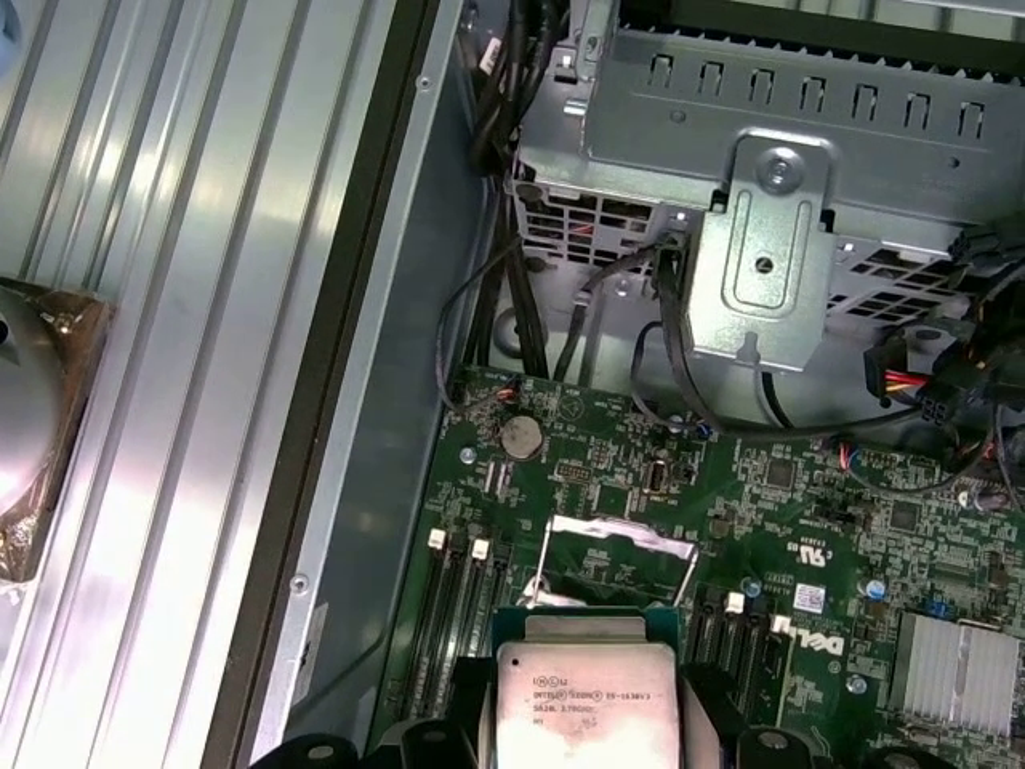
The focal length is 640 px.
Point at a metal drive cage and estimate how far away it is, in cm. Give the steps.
Location: (771, 207)
Opposite edges: (518, 158), (994, 220)
Apparent size = sqrt((994 - 518)^2 + (220 - 158)^2) = 480 px
Real size: about 17.2 cm
Distance = focal length * real size / apparent size = 640 * 17.2 / 480 = 22.9 cm
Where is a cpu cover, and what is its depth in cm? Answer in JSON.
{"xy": [657, 540], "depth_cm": 29.8}
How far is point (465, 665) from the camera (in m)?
0.154
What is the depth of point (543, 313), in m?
0.327
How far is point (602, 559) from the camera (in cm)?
29.9
